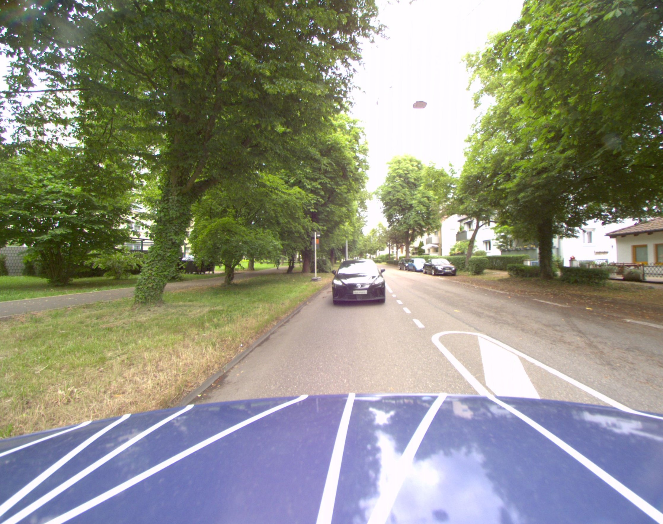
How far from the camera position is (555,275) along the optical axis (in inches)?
518

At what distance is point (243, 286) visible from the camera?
14577mm

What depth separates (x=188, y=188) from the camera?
5840mm

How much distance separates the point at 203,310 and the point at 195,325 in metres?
1.75

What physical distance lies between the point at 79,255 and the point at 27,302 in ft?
20.6

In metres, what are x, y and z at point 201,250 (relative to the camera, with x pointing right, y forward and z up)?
(-4.47, 9.88, 0.39)

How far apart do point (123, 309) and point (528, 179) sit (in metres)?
13.9

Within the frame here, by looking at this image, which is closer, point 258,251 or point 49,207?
point 258,251

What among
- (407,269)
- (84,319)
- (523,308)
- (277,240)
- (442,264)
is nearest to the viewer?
(84,319)

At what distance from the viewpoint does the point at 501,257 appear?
23.2m

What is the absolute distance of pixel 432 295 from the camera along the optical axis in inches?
427

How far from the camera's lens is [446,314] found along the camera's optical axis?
24.3 feet

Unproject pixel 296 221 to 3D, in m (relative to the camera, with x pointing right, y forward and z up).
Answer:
(-1.76, 14.75, 2.19)

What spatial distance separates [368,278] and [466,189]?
8.08m

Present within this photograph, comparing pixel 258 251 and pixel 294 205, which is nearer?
pixel 258 251

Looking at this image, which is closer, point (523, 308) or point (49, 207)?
point (523, 308)

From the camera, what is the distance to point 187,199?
6.47 metres

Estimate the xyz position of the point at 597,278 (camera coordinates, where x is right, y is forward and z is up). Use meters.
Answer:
(11.03, 10.26, -0.69)

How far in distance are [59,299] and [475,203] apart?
16.9 m

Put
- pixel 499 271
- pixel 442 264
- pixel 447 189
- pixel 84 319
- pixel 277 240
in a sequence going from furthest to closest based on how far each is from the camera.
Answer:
1. pixel 499 271
2. pixel 442 264
3. pixel 447 189
4. pixel 277 240
5. pixel 84 319

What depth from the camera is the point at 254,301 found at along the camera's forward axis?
9.46 meters

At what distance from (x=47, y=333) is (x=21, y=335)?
0.40 m

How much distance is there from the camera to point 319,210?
1686 cm
